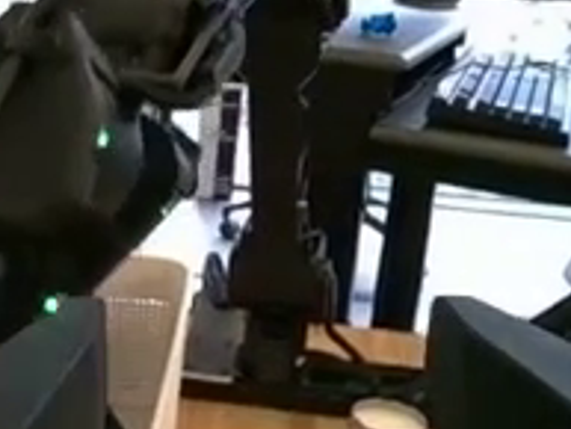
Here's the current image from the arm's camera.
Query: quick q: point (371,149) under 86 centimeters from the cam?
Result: No
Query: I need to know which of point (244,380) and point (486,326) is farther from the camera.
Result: point (244,380)
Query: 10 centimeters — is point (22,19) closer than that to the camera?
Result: No
